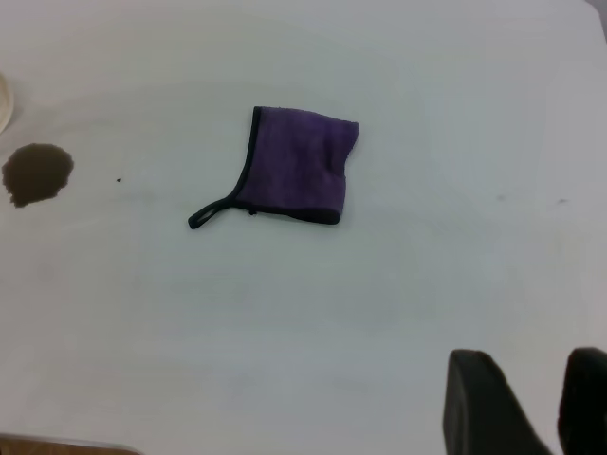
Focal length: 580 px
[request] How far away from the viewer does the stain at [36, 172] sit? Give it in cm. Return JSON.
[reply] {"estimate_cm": 58.8}
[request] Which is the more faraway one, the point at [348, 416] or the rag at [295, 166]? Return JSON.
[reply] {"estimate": "rag at [295, 166]"}
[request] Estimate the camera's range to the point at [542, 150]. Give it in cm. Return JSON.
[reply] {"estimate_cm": 60.7}
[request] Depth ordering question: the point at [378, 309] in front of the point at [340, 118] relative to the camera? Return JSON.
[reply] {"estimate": true}
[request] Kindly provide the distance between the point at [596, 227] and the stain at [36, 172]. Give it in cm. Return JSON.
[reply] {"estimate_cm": 55.4}
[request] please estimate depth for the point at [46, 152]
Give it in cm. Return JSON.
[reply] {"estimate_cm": 60.0}
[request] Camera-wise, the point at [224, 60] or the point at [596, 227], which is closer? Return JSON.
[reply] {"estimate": "point at [596, 227]"}
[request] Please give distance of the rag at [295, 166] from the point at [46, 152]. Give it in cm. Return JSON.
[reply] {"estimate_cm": 25.8}
